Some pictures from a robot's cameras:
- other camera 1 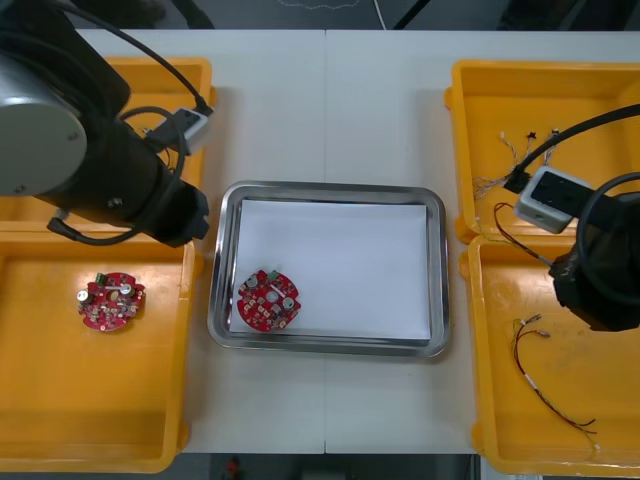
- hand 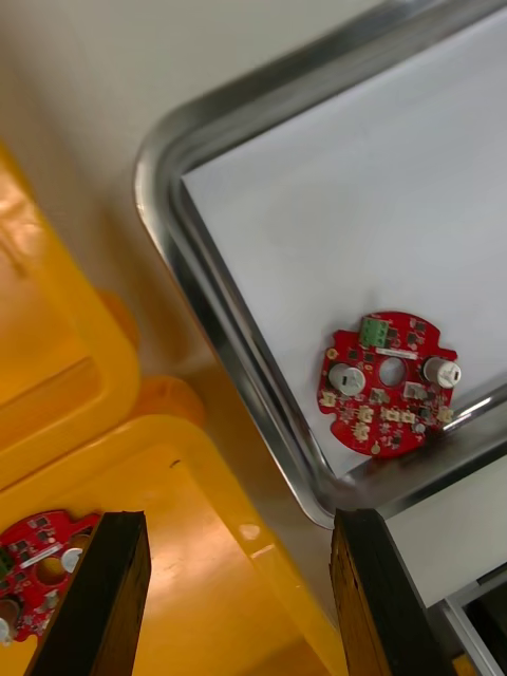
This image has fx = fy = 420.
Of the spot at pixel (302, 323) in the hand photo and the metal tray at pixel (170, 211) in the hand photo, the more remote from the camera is the spot at pixel (302, 323) in the hand photo.
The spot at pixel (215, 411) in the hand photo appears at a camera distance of 10.0 inches.
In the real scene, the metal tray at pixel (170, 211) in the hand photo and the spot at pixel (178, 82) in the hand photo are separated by 2.6 inches, point to point.
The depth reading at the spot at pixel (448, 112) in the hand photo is 9.0 inches.
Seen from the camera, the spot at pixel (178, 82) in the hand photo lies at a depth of 8.1 inches.
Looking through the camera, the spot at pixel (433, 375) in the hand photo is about 9.8 inches away.
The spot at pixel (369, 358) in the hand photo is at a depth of 9.9 inches.
